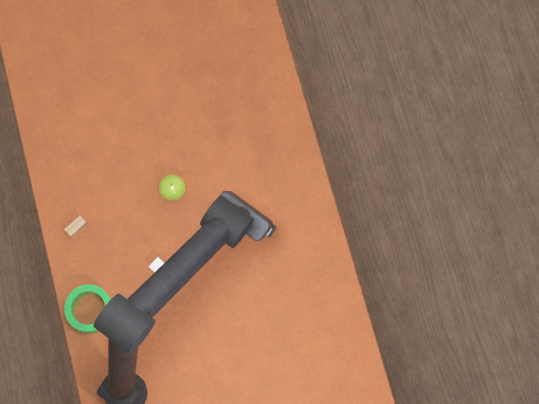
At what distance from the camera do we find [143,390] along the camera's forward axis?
218.3 centimetres

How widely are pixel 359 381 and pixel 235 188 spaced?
531 millimetres

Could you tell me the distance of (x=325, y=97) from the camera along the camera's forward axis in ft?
10.616

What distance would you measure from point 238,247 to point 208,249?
1.666 feet

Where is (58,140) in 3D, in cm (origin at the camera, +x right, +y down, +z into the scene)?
(-50.3, -14.8, 241.5)

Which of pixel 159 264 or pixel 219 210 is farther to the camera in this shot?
pixel 159 264

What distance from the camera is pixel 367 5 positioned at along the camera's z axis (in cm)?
331.2

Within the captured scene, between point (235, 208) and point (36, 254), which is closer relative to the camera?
point (235, 208)

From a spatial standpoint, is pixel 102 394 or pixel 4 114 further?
pixel 4 114

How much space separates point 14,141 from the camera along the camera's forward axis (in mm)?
3184

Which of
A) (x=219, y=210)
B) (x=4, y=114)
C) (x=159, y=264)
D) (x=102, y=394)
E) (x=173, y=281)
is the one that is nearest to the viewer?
(x=173, y=281)

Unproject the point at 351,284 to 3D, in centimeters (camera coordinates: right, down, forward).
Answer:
(19.0, 19.0, 234.6)

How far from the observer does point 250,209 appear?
208.2cm

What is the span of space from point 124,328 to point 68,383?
55.46 inches

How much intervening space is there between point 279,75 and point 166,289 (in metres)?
0.857

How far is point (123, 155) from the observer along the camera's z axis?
240.9 centimetres

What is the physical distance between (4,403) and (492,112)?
5.745 ft

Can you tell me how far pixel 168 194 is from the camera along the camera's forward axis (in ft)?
7.668

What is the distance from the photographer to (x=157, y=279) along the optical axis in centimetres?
177.2

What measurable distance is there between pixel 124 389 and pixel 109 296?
291 mm

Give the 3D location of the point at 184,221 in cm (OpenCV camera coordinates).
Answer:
(-19.8, 4.6, 237.4)

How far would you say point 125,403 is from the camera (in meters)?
2.140

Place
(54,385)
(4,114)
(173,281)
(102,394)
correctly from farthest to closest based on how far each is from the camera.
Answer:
(4,114)
(54,385)
(102,394)
(173,281)
